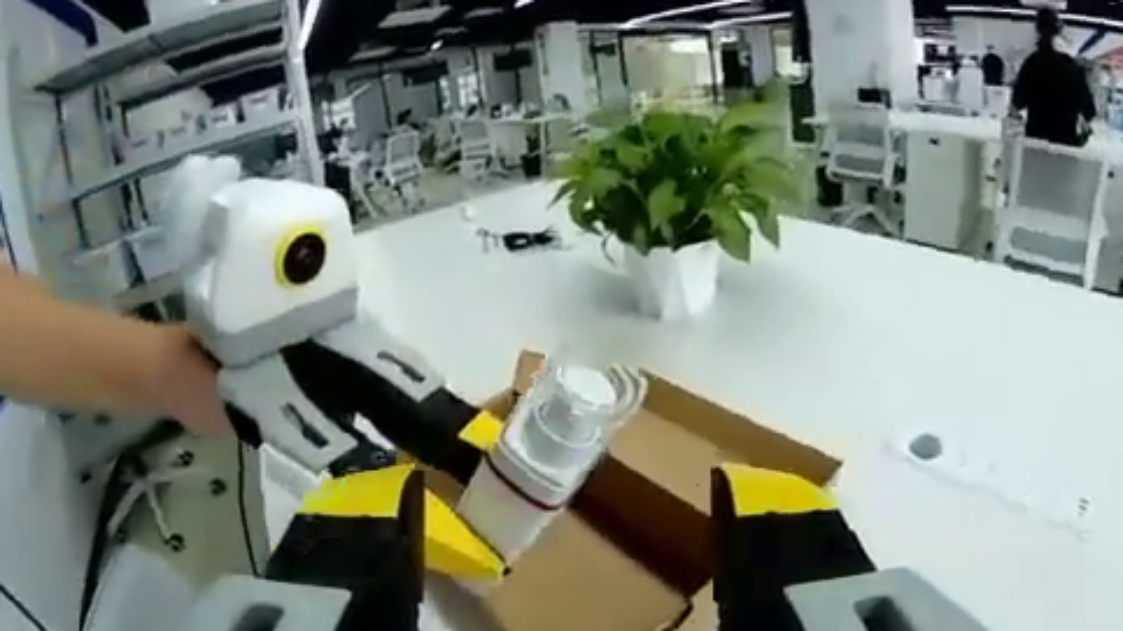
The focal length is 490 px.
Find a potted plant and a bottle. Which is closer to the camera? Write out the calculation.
Potted plant: at (674, 185), depth ≈ 61.9 cm
Bottle: at (560, 427), depth ≈ 11.9 cm
Comparison: 11.9 < 61.9
Closer to the camera: bottle
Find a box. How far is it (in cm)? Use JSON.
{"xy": [602, 604], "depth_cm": 32.2}
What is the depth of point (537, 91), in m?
6.513
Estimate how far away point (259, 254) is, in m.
0.157
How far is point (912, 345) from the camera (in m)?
0.555
